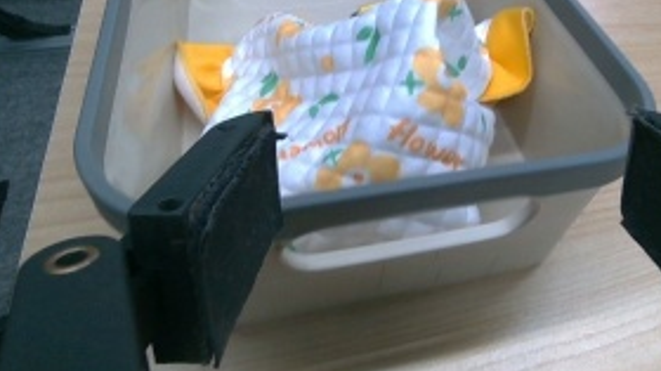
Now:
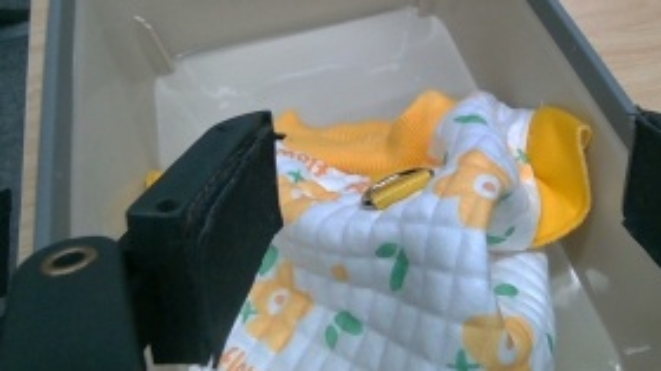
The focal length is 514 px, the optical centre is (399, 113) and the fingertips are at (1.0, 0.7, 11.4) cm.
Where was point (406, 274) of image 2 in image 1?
[377, 45]
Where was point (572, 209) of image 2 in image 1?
[517, 81]
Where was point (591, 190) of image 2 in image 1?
[532, 63]
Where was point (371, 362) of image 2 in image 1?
[344, 110]
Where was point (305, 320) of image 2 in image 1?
[294, 112]
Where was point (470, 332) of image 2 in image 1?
[419, 59]
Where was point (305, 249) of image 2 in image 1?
[302, 52]
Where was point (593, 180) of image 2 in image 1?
[535, 57]
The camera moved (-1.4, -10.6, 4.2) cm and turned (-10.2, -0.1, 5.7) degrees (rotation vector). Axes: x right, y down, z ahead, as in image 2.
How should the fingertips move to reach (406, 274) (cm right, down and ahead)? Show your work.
In image 1: (377, 45)
Lens distortion: small
With the camera's turn undone = (377, 45) rotated by (10.2, 0.1, -5.7) degrees = (365, -49)
Disparity in y = -49 - 274 = -323 px
Pixels from centre = -49 - 113 = -162 px
Depth = (focal length * move down - pixels from centre * move ahead) / disparity = (514 * (-10.6) - (-162) * 4.2) / (-323) = (-5448.4 - (-680.4)) / (-323) = -4768 / (-323) = 14.8 cm
Right of the camera = (x - centre x) * depth / focal length = (406 - 399) * 14.8 / 514 = 0.2 cm
Down from the camera = (y - centre y) * depth / focal length = (274 - 113) * 14.8 / 514 = 4.6 cm
Offset = (right, down, depth) - fingertips = (0.2, 4.6, 14.8) - (1.0, 0.7, 11.4) = (-0.8, 3.9, 3.4) cm
Between the fingers? no
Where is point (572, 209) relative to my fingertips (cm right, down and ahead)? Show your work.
In image 1: (517, 81)
Lens distortion: small
With the camera's turn undone = (517, 81) rotated by (10.2, 0.1, -5.7) degrees = (513, -25)
Disparity in y = -25 - 209 = -234 px
Pixels from centre = -25 - 113 = -138 px
Depth = (focal length * move down - pixels from centre * move ahead) / disparity = (514 * (-10.6) - (-138) * 4.2) / (-234) = (-5448.4 - (-579.6)) / (-234) = -4868.8 / (-234) = 20.8 cm
Right of the camera = (x - centre x) * depth / focal length = (572 - 399) * 20.8 / 514 = 7.0 cm
Down from the camera = (y - centre y) * depth / focal length = (209 - 113) * 20.8 / 514 = 3.9 cm
Offset = (right, down, depth) - fingertips = (7.0, 3.9, 20.8) - (1.0, 0.7, 11.4) = (6.0, 3.2, 9.4) cm
Between the fingers? no
